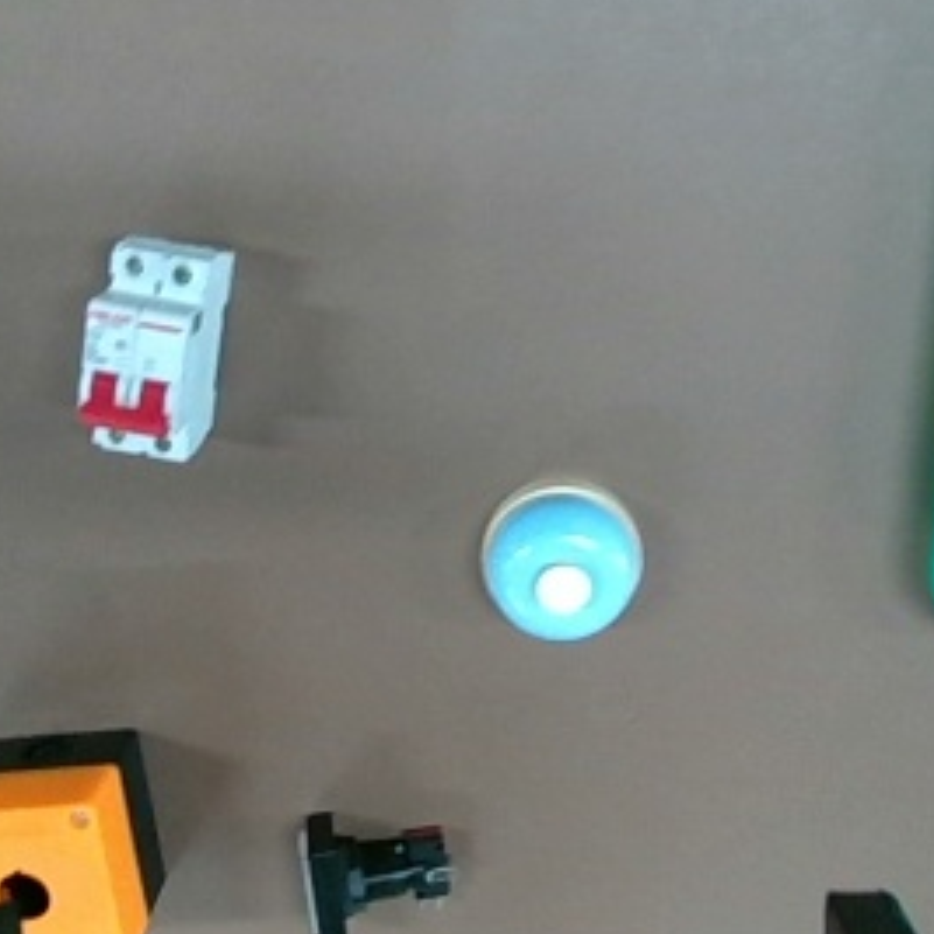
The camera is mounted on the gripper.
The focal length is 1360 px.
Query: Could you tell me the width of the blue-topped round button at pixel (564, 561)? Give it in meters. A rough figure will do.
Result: Best guess: 0.06m.
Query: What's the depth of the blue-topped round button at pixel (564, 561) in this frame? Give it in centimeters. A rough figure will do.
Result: 52cm from the camera.
